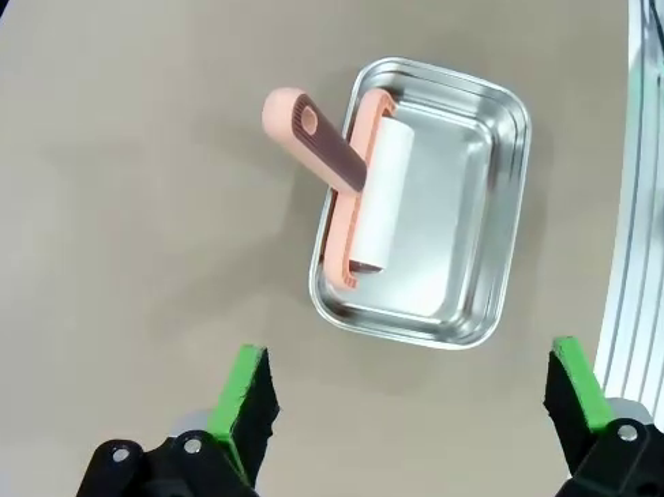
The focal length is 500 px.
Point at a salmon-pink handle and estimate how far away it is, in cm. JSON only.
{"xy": [292, 120], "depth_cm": 20.0}
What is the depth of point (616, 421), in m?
0.10
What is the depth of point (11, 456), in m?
0.28
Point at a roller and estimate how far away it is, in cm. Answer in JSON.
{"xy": [363, 168], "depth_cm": 29.4}
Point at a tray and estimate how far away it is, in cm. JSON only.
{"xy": [438, 294], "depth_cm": 36.6}
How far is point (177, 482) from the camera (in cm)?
8.6
